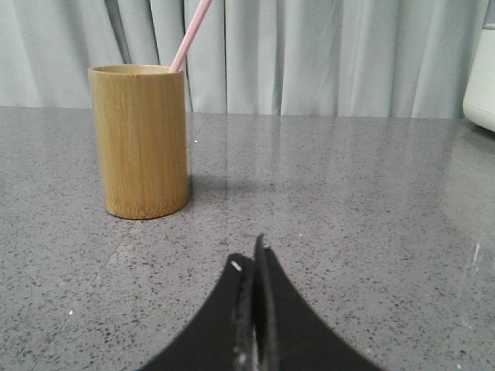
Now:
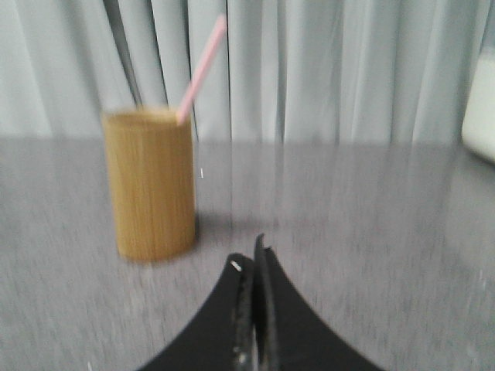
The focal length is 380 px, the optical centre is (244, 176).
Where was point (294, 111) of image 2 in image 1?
[292, 83]
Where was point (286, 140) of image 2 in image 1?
[283, 113]
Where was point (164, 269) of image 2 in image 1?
[154, 226]
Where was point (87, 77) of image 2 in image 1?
[78, 44]
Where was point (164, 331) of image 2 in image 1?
[152, 282]
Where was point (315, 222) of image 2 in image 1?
[312, 186]
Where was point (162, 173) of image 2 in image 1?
[153, 124]
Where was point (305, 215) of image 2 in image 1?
[301, 180]
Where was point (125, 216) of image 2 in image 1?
[114, 169]
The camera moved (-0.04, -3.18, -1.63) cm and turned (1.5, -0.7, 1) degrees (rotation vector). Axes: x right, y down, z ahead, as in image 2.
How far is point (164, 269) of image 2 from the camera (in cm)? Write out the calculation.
Match in image 1: (154, 226)
Lens distortion: small
With the camera's turn undone = (154, 226) rotated by (-1.5, 0.7, -1) degrees = (160, 238)
Shift in y = 238 − 269 = -31 px
Pixels from centre = 238 − 176 = 62 px
Depth = (focal length × move down − pixels from centre × move ahead) ÷ shift = (380 × (-3.18) − 62 × (-1.63)) ÷ (-31) = (-1208.4 − (-101.06)) ÷ (-31) = -1107.34 ÷ (-31) = 35.7 cm
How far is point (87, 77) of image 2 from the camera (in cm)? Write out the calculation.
Match in image 1: (78, 44)
Lens distortion: small
With the camera's turn undone = (78, 44) rotated by (-1.5, 0.7, -1) degrees = (83, 59)
Shift in y = 59 − 77 = -18 px
Pixels from centre = 59 − 176 = -117 px
Depth = (focal length × move down − pixels from centre × move ahead) ÷ shift = (380 × (-3.18) − (-117) × (-1.63)) ÷ (-18) = (-1208.4 − 190.71) ÷ (-18) = -1399.11 ÷ (-18) = 77.7 cm
